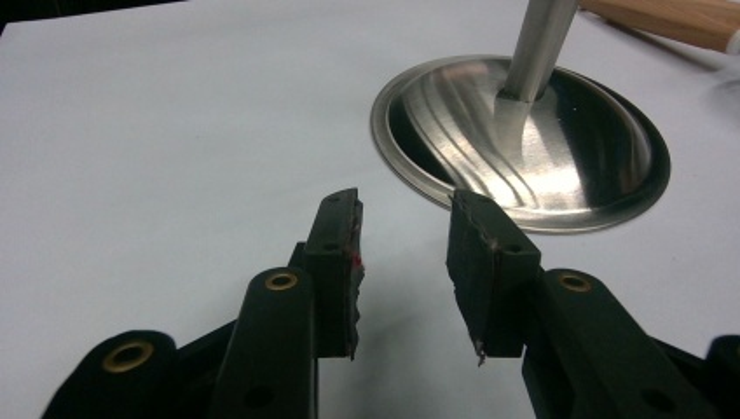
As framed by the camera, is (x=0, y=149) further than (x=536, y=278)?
Yes

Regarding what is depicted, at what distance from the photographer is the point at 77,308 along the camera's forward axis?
0.13 m

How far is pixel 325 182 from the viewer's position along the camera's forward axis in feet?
0.56

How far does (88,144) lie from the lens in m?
0.19

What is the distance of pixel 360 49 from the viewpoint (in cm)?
25.8

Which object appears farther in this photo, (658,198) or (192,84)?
(192,84)

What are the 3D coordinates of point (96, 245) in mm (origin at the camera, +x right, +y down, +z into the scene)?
(-107, 14, 147)

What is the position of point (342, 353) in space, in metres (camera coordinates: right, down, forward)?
(-0.006, 0.029, 0.077)

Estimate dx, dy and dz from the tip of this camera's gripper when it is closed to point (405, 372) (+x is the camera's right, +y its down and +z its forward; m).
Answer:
(0.001, 0.048, 0.004)

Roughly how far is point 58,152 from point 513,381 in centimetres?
22.3

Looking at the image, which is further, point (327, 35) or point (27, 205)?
point (327, 35)

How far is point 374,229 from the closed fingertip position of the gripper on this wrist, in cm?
4.2

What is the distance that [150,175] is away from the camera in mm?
174

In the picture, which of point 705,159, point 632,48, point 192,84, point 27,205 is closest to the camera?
point 27,205

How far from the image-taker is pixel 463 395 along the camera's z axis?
0.11m

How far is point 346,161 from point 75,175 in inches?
4.93

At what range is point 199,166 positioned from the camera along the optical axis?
0.18m

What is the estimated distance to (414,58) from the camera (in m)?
0.25

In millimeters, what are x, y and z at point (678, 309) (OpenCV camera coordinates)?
(106, 34, 129)

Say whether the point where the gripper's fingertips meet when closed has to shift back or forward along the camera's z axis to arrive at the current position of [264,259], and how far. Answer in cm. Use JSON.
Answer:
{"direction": "forward", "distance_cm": 3.2}

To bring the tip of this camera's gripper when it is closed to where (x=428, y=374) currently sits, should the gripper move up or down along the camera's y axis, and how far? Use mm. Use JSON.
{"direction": "down", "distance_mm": 48}

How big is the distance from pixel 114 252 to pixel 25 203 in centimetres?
5.6

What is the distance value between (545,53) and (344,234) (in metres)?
0.14

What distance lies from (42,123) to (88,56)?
0.08 metres

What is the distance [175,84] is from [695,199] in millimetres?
277

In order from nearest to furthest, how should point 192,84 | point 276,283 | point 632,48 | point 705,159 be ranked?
point 276,283 < point 705,159 < point 192,84 < point 632,48

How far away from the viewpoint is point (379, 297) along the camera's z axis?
13.2 cm
